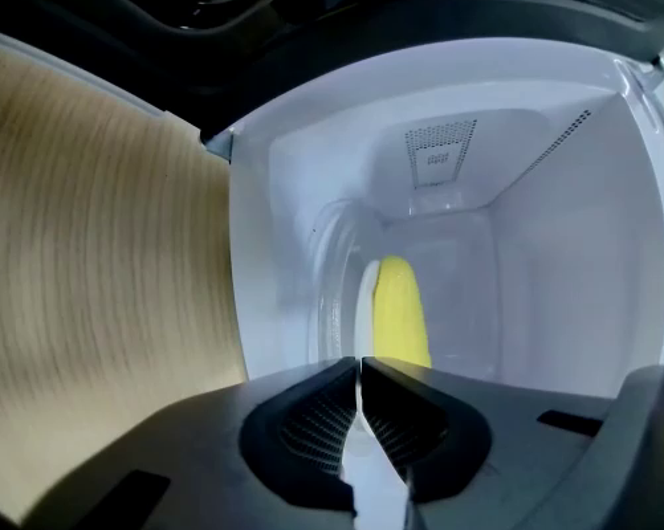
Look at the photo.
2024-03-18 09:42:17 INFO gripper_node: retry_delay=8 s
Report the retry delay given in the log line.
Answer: 8 s
what is distance of the corn at (x=402, y=310) to the camera
Answer: 5.3 inches
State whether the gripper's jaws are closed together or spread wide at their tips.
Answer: closed together
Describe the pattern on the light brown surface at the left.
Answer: wood grain lines
Not the pixel distance, the real one: how far is the corn at (x=402, y=310) from the point at (x=443, y=359)?
Answer: 7.7 inches
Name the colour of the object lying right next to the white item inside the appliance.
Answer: yellow
From the camera's point of view, is the point at (x=312, y=370) more than 6 inches away?
Answer: no
